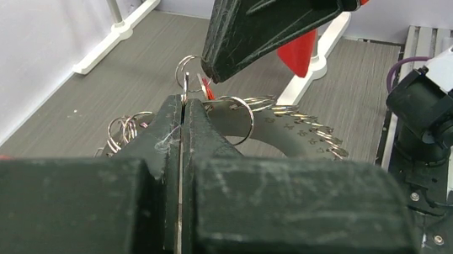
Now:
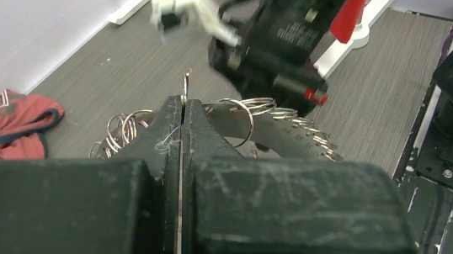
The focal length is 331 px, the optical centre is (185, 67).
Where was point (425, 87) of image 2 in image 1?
[384, 111]
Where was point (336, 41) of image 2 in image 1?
[295, 76]
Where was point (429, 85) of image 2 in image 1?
[387, 109]
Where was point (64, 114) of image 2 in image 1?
hidden
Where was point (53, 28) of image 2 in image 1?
[16, 84]
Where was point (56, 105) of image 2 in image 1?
hidden
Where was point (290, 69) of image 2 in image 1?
hidden
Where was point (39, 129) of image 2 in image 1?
hidden
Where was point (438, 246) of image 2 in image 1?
out of view
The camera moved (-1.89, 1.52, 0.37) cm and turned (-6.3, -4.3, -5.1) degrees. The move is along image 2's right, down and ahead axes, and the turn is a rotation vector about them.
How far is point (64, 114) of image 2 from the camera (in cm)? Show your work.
Match in image 1: hidden, so can't triangulate
Estimated depth ≈ 68.5 cm
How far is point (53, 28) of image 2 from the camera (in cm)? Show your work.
Match in image 1: (16, 84)
Lens distortion: small
Without the rotation = (16, 84) rotated by (6.3, 4.3, 5.1) degrees = (47, 34)
Shift in x = 47 − 53 = -6 px, too small to triangulate
Estimated depth ≈ 78.6 cm
